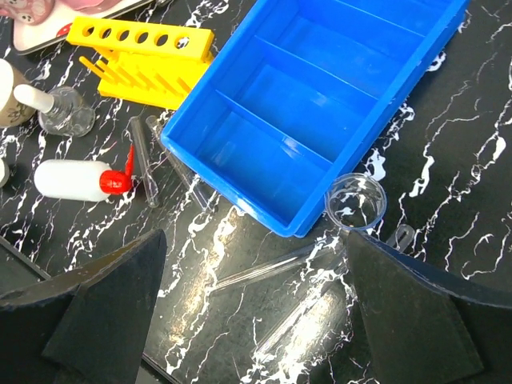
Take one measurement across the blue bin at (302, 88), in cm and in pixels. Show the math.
Real size ≈ 20.3 cm
Edge pixels: (242, 22), (384, 126)
Size in the image = sqrt((384 - 242)^2 + (126 - 22)^2) = 176 px
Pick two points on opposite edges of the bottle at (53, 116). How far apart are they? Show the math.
Real size ≈ 6.9 cm
Edge pixels: (53, 133), (55, 88)
Size in the image = sqrt((55 - 53)^2 + (133 - 88)^2) = 45 px
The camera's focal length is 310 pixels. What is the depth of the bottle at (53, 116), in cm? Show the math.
Depth = focal length * real size / size in the image = 310 * 6.9 / 45 = 47.5 cm
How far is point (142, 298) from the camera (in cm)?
11.8
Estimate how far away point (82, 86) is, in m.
0.541
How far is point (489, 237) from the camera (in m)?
0.327
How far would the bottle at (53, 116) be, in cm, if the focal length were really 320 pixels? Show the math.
Depth = focal length * real size / size in the image = 320 * 6.9 / 45 = 49.1 cm
